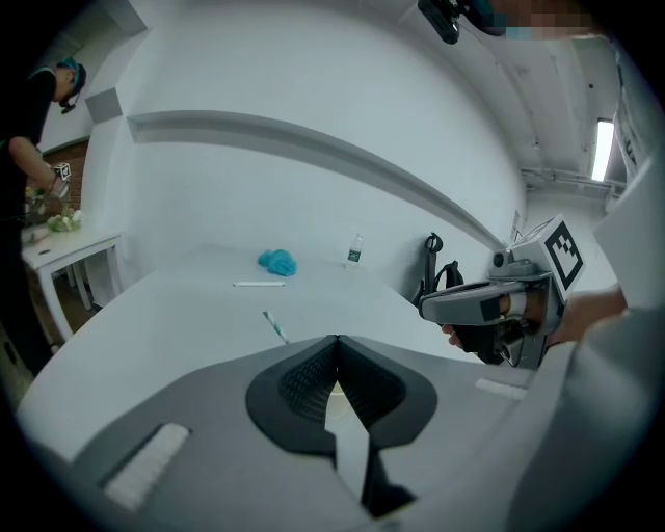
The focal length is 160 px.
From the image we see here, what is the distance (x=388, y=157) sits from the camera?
850 millimetres

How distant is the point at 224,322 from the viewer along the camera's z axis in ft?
0.963

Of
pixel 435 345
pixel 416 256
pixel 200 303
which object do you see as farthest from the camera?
pixel 416 256

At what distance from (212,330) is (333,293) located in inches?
15.65

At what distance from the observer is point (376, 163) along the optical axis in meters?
0.940

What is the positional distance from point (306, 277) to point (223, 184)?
745 millimetres

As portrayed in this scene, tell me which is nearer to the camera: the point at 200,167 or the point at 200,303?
the point at 200,303

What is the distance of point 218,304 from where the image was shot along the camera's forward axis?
0.337 meters

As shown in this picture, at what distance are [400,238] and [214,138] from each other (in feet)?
4.906

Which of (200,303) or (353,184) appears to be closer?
(200,303)

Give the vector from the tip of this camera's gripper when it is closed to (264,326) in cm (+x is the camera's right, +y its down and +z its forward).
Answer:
(-16.6, 8.9, 21.5)

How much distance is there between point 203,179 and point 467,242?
8.472 ft

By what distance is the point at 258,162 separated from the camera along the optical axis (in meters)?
0.769

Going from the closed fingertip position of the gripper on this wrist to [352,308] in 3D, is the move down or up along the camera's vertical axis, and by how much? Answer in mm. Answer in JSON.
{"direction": "down", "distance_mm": 91}

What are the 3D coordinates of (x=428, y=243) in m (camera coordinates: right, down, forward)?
(0.849, -0.186, 1.284)

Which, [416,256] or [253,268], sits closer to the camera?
[253,268]

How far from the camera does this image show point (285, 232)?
947 millimetres

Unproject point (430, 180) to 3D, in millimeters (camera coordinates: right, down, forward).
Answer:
(732, -640, 999)

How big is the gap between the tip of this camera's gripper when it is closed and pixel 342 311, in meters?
0.372

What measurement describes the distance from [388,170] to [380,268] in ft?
2.510

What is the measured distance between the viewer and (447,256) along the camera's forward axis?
153.0 cm

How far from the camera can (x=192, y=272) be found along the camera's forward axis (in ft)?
1.391

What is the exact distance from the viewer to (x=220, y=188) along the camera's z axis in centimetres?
74.5

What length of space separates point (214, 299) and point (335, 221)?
33.18 inches

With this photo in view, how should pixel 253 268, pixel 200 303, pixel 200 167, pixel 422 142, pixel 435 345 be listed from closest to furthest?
1. pixel 200 303
2. pixel 435 345
3. pixel 253 268
4. pixel 200 167
5. pixel 422 142

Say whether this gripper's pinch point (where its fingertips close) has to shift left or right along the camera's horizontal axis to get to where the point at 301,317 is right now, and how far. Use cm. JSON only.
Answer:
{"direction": "left", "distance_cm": 9.3}

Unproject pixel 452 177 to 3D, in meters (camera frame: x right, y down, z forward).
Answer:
(1.021, -0.755, 1.062)
